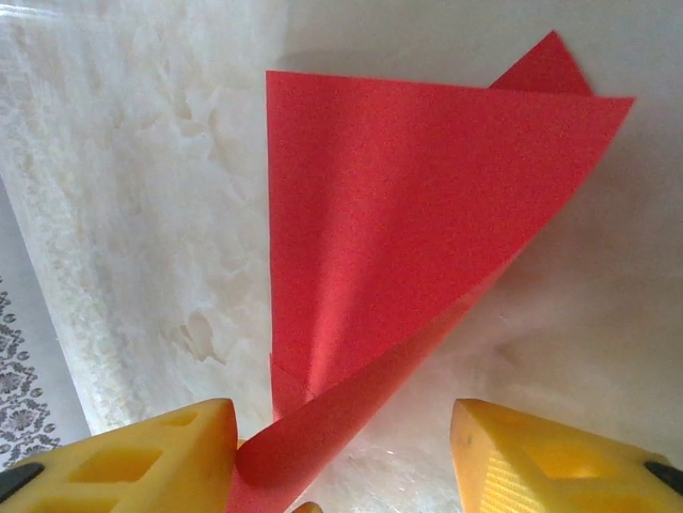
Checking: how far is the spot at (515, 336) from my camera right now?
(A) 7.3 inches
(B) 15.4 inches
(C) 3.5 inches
(C)

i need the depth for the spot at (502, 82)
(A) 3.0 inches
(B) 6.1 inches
(A)

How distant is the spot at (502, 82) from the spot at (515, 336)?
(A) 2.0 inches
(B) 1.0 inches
(A)

